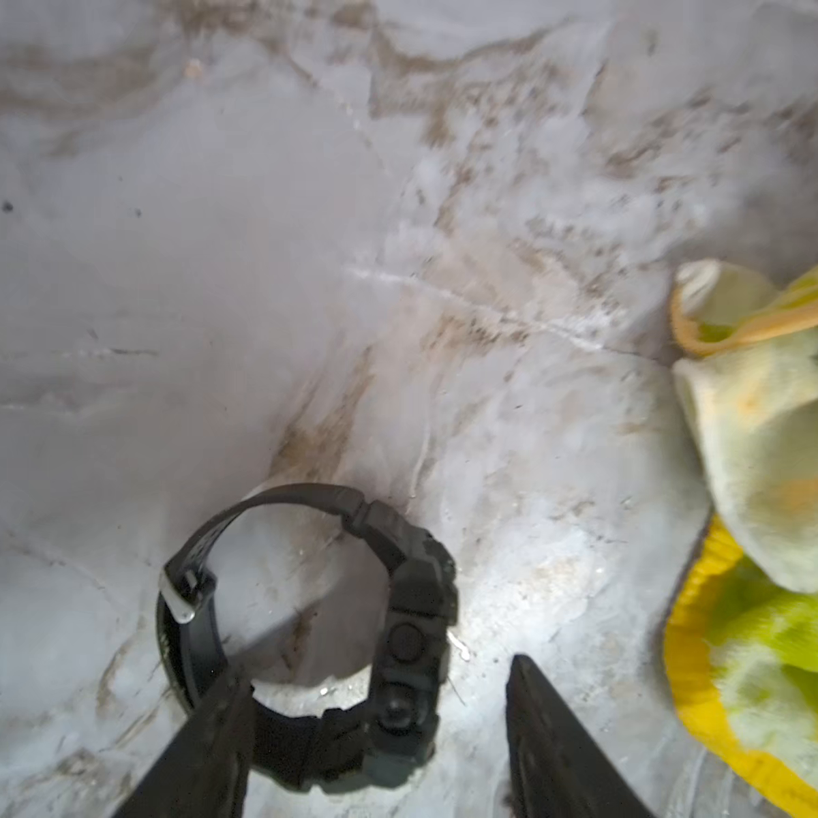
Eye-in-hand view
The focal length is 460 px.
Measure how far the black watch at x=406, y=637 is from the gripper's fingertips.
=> 1.2cm
